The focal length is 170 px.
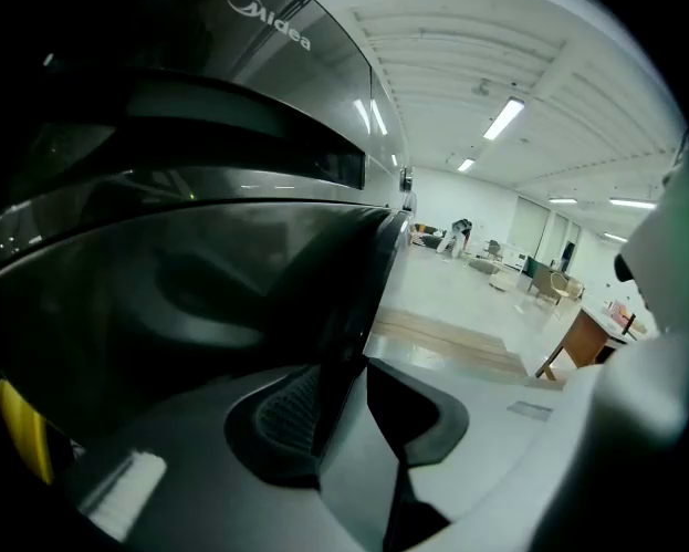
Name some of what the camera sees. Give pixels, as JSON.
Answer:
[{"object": "washing machine", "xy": [249, 62]}, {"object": "wooden table", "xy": [580, 334]}, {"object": "door", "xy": [213, 293]}]

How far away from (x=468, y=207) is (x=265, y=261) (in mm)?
5720

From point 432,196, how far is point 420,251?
1883mm

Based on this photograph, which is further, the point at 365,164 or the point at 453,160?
the point at 453,160

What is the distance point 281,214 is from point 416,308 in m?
1.760

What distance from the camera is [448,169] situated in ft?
13.104

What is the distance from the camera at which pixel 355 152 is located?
0.108m

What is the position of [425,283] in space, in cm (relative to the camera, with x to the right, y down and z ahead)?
(114.4, 10.8, 222.3)

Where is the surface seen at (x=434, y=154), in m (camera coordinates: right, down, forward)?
(2.266, -3.110, 3.395)

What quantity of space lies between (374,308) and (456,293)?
7.946 ft

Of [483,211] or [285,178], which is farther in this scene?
[483,211]

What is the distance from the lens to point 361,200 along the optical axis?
0.142 metres

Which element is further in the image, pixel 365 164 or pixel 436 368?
pixel 436 368

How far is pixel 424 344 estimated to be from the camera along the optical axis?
1.059 metres

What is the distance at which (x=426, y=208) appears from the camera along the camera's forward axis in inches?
176.19

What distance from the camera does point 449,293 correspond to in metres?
1.993

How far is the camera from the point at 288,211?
0.072 m

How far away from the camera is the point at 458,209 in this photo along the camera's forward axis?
13.570 feet
